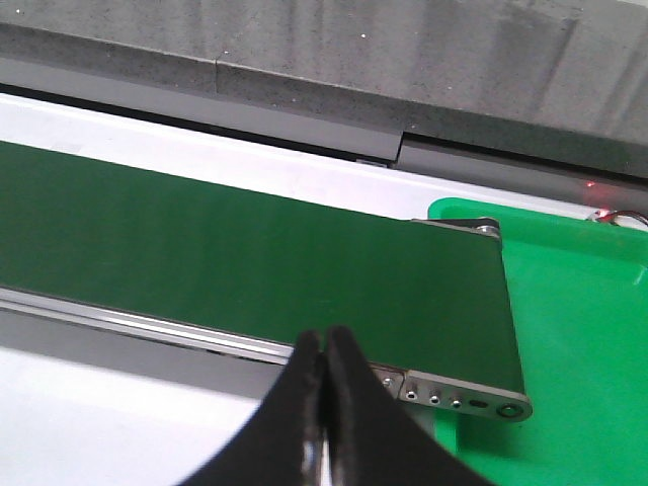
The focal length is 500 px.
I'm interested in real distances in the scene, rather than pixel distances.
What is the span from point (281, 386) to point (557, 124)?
536 millimetres

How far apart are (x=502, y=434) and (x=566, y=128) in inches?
13.19

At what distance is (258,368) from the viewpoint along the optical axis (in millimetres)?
361

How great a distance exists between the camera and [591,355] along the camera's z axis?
42.1cm

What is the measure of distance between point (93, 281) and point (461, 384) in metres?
0.24

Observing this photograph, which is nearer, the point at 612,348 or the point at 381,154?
the point at 612,348

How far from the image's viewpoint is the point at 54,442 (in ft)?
1.03

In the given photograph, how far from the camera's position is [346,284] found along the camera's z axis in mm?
359

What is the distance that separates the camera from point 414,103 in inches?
21.12

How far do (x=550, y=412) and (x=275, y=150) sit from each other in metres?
0.39

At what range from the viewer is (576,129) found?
533 millimetres

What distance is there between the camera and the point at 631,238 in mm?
506

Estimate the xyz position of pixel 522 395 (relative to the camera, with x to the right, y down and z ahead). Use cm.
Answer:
(12.3, 10.0, 30.6)

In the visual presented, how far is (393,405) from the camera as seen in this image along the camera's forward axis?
81mm

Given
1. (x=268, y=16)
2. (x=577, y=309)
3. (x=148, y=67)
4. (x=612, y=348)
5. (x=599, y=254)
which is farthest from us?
(x=268, y=16)

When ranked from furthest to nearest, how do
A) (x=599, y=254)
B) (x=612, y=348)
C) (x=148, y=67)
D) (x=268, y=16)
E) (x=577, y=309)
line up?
(x=268, y=16) > (x=148, y=67) > (x=599, y=254) > (x=577, y=309) > (x=612, y=348)

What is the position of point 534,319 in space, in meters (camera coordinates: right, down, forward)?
(0.189, 0.078, 0.444)

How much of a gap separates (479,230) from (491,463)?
0.585ft

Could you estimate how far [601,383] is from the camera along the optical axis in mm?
401

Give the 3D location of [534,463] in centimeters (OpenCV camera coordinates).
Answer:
(14.5, 15.8, 34.3)

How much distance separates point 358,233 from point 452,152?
23.5 cm

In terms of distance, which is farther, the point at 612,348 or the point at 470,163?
the point at 470,163

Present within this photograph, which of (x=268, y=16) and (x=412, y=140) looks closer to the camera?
(x=412, y=140)
